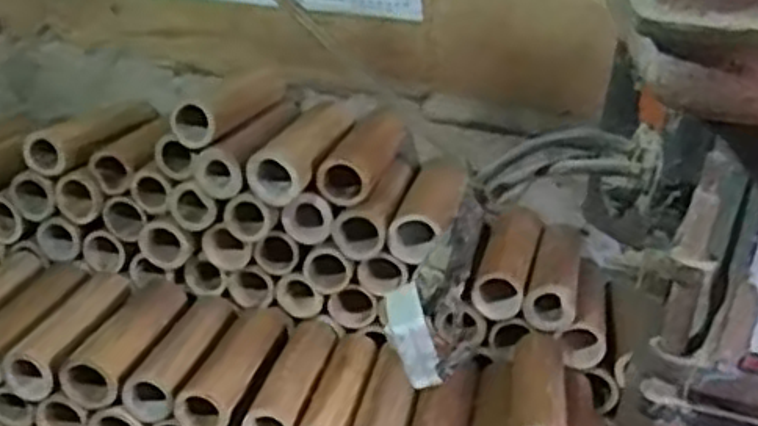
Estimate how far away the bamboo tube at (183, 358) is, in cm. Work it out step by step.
Edge pixels: (213, 296), (135, 418)
Actual span ≈ 15.1 cm
Span in pixels = √((213 - 135)² + (418 - 296)²) = 145 px
Focal length ≈ 900 px
Depth = focal length × actual span / span in pixels = 900 × 15.1 / 145 = 93.7 cm
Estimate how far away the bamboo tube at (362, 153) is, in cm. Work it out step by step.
Edge pixels: (397, 116), (327, 200)
Actual span ≈ 11.9 cm
Span in pixels = √((397 - 327)² + (200 - 116)²) = 109 px
Depth = focal length × actual span / span in pixels = 900 × 11.9 / 109 = 98.3 cm
